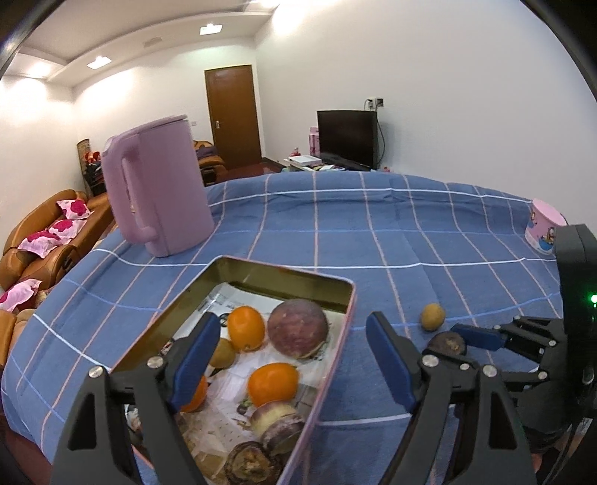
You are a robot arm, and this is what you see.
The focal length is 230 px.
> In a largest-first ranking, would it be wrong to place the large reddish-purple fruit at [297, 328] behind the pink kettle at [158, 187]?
no
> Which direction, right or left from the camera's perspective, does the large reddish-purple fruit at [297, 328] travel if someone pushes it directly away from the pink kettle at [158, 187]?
right
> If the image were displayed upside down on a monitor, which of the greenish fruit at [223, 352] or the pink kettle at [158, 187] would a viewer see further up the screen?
the greenish fruit
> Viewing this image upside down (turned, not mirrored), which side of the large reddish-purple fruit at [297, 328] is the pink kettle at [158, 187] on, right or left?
right
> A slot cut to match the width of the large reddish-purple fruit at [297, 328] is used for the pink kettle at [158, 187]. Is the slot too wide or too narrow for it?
too narrow
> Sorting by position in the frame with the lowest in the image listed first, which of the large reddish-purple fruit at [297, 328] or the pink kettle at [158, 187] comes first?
the large reddish-purple fruit
